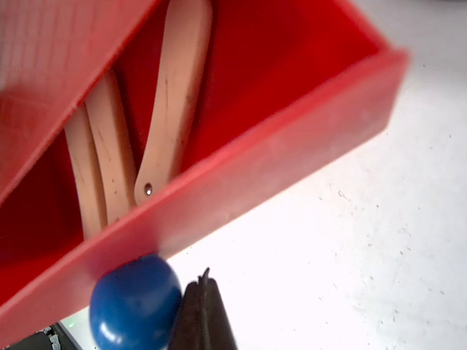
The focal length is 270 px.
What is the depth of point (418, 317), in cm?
19.7
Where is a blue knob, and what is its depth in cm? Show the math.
Location: (134, 311)
Edges: (93, 334), (181, 291)
Size in pixels = √((181 - 93)² + (334 - 291)²) = 98 px
Physical size ≈ 3.0 cm
Depth = focal length · physical size / size in pixels = 270 · 3.0 / 98 = 8.3 cm
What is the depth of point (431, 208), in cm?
19.7
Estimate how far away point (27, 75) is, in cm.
8.1
